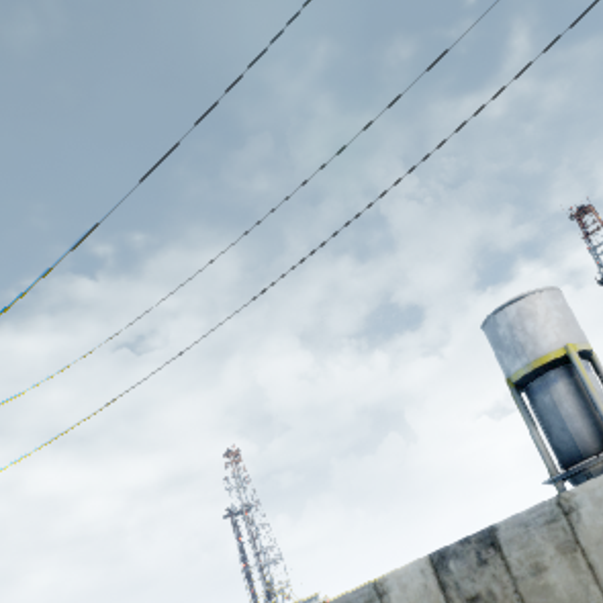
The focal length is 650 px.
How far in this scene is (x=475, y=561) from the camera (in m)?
9.87

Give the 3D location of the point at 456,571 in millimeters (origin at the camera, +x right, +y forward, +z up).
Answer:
(2496, 10068, -4253)

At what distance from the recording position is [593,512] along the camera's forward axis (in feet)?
28.6

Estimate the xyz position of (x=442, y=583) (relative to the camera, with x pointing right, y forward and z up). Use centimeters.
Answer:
(230, 1022, -449)

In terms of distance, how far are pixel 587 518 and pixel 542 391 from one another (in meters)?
19.6

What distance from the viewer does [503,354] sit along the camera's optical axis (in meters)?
28.5

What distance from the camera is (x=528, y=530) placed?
934 centimetres

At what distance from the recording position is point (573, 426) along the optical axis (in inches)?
1028

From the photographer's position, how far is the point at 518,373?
27.8 m

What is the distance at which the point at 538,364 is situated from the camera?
88.5 feet

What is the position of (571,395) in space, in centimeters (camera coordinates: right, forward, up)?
(1161, 2646, -408)

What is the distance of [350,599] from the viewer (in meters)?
11.4

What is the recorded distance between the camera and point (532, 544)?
30.4 ft

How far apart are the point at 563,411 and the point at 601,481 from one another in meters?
19.2

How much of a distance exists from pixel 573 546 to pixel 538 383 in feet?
64.6
